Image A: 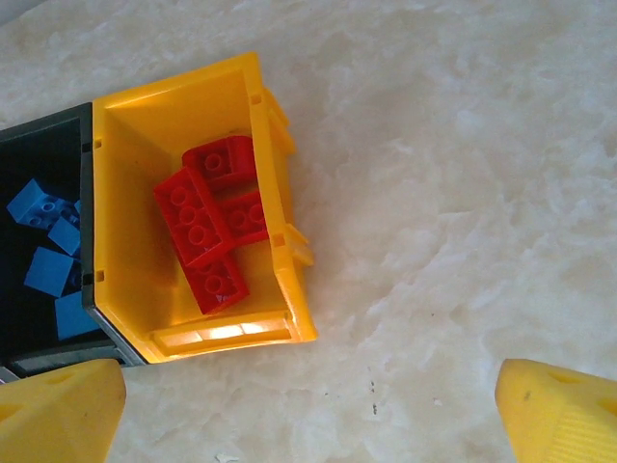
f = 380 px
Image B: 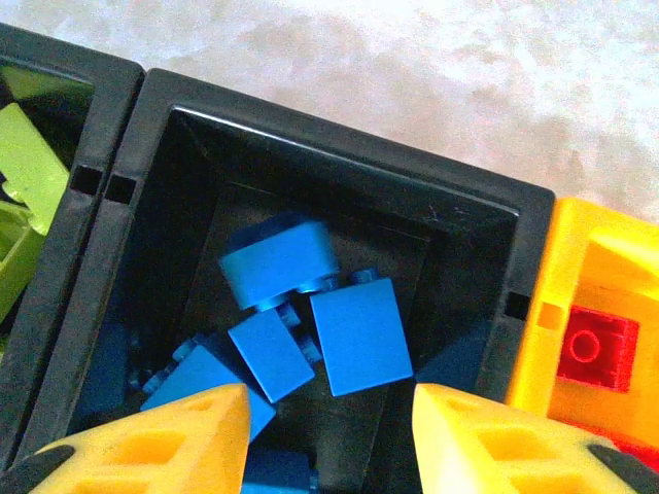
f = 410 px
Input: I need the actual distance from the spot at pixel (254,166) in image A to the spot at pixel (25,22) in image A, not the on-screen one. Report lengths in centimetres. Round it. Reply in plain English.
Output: Straight-line distance, the spot at pixel (254,166) in image A to the spot at pixel (25,22) in image A: 34 cm.
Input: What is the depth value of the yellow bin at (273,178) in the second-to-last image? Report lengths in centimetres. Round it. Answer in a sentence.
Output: Looking through the camera, the yellow bin at (273,178) in the second-to-last image is about 22 cm away.
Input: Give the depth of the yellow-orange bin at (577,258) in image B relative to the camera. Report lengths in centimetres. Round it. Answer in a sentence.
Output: The yellow-orange bin at (577,258) in image B is at a depth of 11 cm.
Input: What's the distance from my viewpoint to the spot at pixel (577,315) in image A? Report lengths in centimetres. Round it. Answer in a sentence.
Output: The spot at pixel (577,315) in image A sits 23 cm from the camera.
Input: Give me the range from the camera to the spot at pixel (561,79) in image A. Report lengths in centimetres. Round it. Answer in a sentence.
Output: The distance between the camera and the spot at pixel (561,79) in image A comes out to 26 cm.
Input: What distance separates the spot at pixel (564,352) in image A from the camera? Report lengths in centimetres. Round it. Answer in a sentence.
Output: Along the camera's viewing axis, the spot at pixel (564,352) in image A is 23 cm out.
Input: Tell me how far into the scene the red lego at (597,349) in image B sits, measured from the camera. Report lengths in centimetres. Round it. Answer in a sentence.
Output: In camera coordinates, the red lego at (597,349) in image B has a depth of 17 cm.
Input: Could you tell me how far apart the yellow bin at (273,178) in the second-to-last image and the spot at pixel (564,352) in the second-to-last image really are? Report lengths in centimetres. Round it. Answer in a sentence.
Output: In the real scene, the yellow bin at (273,178) in the second-to-last image and the spot at pixel (564,352) in the second-to-last image are separated by 21 cm, point to point.
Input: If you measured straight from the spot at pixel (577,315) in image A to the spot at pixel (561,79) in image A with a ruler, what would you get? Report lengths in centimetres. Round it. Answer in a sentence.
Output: The Euclidean distance from the spot at pixel (577,315) in image A to the spot at pixel (561,79) in image A measures 16 cm.
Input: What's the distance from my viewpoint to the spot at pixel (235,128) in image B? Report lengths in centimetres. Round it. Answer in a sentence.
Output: In camera coordinates, the spot at pixel (235,128) in image B has a depth of 11 cm.
